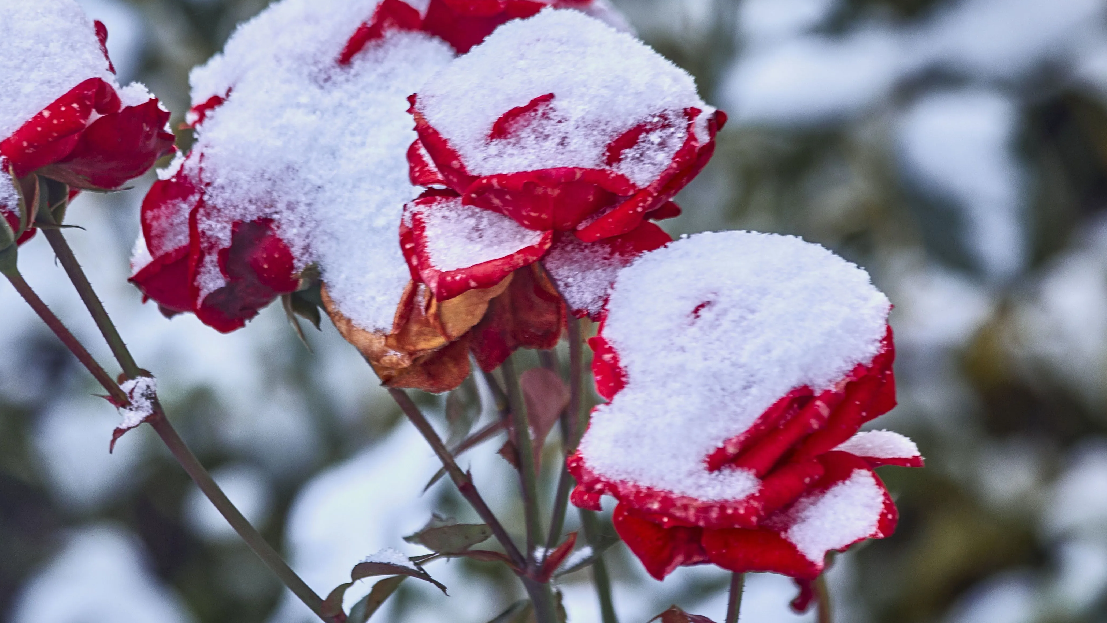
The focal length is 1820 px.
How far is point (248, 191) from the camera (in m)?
0.353
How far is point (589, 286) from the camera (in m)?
0.332
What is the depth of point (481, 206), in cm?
32.2
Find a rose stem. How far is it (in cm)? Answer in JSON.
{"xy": [264, 549], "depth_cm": 35.5}
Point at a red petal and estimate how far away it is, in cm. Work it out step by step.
Position in the image: (455, 276)
Opposite edges: (399, 231), (524, 266)
Size in pixels = sqrt((524 - 399)^2 + (266 - 231)^2) = 130 px
Actual size: about 2.2 cm
Distance from the camera = focal length * actual size / size in pixels = 1820 * 2.2 / 130 = 30.8 cm
